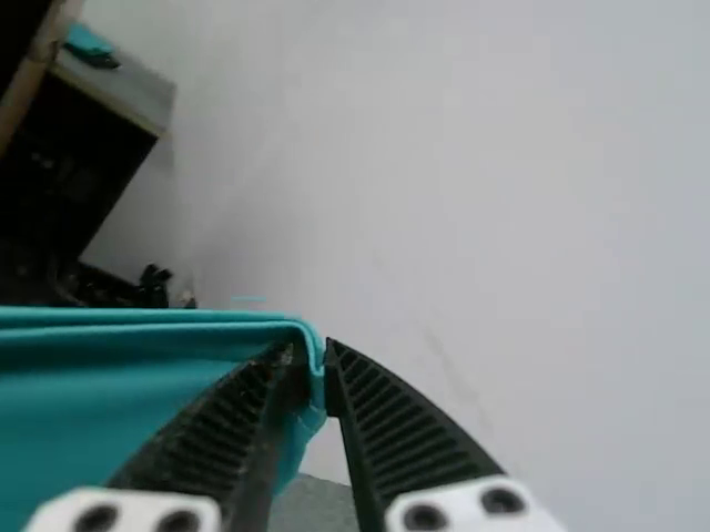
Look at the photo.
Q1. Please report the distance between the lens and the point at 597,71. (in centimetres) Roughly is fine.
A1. 62 centimetres.

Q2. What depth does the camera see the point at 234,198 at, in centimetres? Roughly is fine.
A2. 124 centimetres.

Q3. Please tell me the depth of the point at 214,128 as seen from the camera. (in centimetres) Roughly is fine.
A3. 136 centimetres.

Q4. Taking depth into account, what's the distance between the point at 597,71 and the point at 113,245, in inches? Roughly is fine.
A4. 51 inches.

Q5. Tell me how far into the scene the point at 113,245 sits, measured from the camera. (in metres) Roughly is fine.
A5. 1.46 metres.

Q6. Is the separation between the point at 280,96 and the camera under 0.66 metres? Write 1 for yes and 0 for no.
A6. 0

